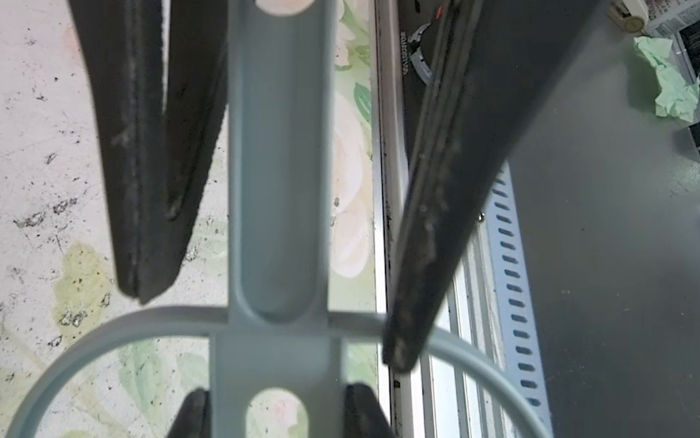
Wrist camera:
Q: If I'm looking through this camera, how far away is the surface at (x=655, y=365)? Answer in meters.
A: 0.510 meters.
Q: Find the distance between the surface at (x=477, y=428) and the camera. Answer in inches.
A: 14.7 inches.
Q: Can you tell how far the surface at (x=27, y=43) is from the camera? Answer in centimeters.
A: 25.7 centimeters.
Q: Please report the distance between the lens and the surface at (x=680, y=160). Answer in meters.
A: 0.679 meters.
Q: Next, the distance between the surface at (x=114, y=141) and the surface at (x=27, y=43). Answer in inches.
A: 10.0 inches.
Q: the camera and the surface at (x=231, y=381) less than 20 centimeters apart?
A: Yes.
